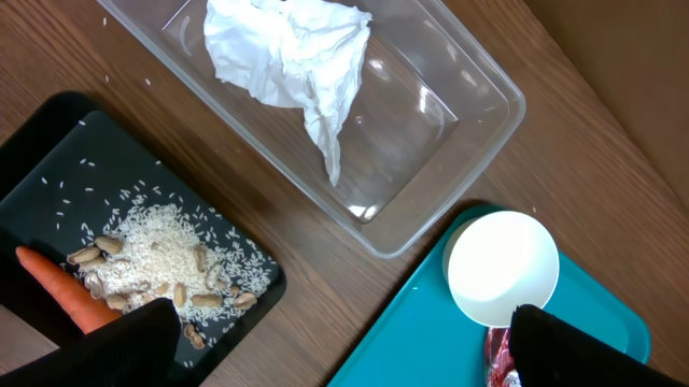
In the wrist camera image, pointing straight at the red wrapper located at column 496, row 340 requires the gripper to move down.
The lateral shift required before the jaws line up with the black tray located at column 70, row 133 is 26.8 cm to the left.
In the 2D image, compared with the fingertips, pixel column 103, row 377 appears lower.
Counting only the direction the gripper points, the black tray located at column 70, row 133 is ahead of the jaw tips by 25.6 cm.
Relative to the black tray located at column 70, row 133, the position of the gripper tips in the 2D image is lower.
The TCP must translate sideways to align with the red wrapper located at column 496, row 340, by 16.8 cm to the right.
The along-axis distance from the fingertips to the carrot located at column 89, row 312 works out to 17.3 cm.
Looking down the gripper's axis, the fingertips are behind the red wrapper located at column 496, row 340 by 20.7 cm.
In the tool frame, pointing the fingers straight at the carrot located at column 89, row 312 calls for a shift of 24.2 cm to the left and 17.1 cm down.
